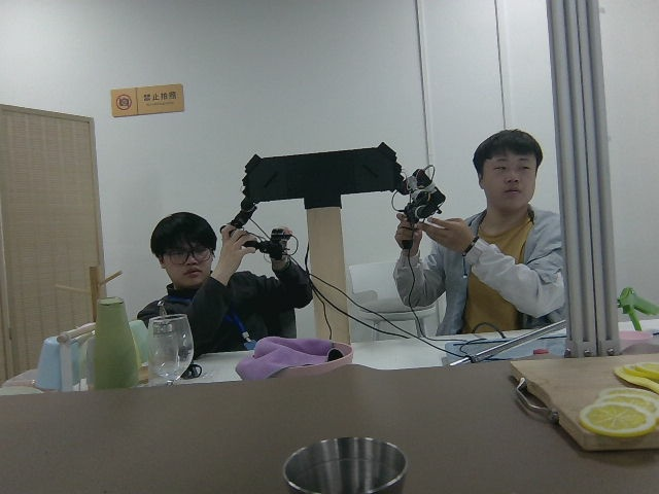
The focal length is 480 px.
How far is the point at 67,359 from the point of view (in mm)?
859

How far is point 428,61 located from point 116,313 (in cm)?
231.4

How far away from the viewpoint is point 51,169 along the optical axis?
200.6 centimetres

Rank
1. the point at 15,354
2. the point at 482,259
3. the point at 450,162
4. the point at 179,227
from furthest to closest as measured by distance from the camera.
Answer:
the point at 450,162
the point at 15,354
the point at 179,227
the point at 482,259

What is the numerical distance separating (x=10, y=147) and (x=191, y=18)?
4.154 ft

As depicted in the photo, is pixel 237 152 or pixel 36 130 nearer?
pixel 36 130

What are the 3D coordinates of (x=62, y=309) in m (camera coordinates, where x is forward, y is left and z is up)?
(2.013, 1.127, -0.251)

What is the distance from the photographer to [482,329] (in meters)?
1.47

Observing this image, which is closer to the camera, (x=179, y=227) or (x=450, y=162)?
(x=179, y=227)

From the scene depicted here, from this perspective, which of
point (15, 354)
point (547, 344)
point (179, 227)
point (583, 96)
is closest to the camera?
point (583, 96)

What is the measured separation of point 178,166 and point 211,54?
0.65m

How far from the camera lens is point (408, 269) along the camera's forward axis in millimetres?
1458

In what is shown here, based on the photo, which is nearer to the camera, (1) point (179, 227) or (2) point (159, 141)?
(1) point (179, 227)

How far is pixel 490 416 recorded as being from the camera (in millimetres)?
507

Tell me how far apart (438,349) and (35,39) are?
9.218 ft

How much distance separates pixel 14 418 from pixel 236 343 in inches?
34.71

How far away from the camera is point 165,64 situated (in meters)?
2.65

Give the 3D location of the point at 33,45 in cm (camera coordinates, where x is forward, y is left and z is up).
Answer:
(267.4, 166.7, 114.7)

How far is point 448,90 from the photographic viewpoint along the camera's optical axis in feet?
8.53

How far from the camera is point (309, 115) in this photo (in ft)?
8.62

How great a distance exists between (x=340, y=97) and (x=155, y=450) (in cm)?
238.4

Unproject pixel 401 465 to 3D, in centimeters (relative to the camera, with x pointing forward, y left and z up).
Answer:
(35.2, -5.2, -15.9)

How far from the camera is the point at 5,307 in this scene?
1.84 meters
